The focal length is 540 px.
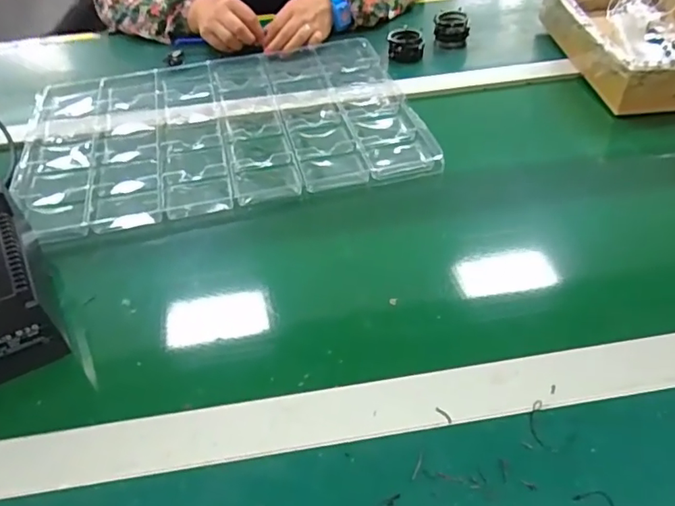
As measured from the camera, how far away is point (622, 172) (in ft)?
2.208

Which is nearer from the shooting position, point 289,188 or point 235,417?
point 235,417

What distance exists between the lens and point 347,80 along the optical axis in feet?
2.322

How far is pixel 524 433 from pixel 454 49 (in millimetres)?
606

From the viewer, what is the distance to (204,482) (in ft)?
1.082

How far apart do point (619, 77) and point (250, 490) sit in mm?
584

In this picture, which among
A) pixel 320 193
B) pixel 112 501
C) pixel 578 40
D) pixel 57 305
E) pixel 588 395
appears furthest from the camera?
pixel 578 40

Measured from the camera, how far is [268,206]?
1.782ft

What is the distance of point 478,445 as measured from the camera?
0.339 m

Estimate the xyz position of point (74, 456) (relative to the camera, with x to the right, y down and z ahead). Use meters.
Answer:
(-0.172, 0.133, 0.347)

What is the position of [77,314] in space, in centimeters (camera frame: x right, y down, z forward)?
(-21.8, 5.2, 44.5)

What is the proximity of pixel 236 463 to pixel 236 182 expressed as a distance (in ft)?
1.013

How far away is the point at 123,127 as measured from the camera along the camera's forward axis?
2.142 feet

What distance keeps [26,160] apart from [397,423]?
496 mm

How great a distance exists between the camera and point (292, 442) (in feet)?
1.138

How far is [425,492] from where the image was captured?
0.322 m

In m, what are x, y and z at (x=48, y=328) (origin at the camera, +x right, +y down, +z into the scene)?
(-0.214, 0.056, 0.394)

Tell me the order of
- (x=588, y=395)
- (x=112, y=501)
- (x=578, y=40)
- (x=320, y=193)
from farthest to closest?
1. (x=578, y=40)
2. (x=320, y=193)
3. (x=588, y=395)
4. (x=112, y=501)

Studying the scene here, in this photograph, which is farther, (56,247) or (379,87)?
(379,87)

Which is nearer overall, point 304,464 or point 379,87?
point 304,464

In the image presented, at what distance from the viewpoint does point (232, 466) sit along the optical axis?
1.103 feet

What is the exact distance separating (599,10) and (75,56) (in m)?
0.820

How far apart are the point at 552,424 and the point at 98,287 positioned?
376 mm
